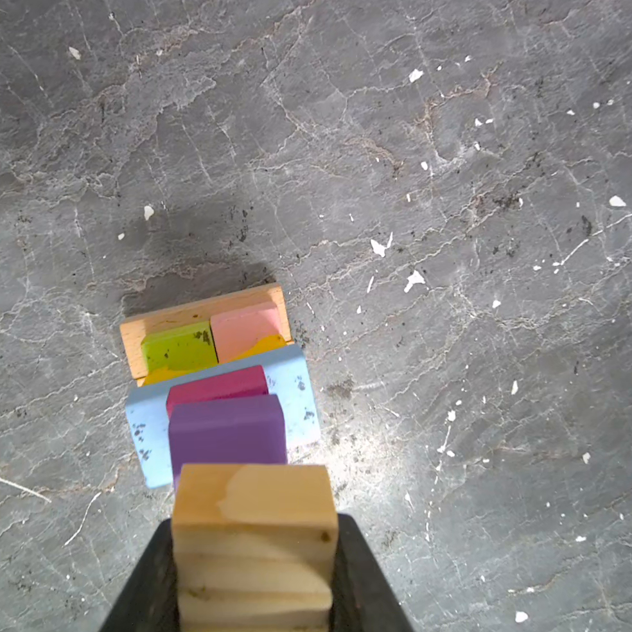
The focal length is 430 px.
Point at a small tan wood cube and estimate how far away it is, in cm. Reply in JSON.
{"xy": [255, 522], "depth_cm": 7.8}
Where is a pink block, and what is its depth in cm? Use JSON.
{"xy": [239, 327], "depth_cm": 18.1}
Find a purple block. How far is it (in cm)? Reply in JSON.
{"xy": [226, 431], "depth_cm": 11.0}
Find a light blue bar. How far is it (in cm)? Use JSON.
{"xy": [286, 367], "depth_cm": 14.0}
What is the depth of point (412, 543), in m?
0.24
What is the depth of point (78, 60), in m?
0.19
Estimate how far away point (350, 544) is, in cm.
8.1
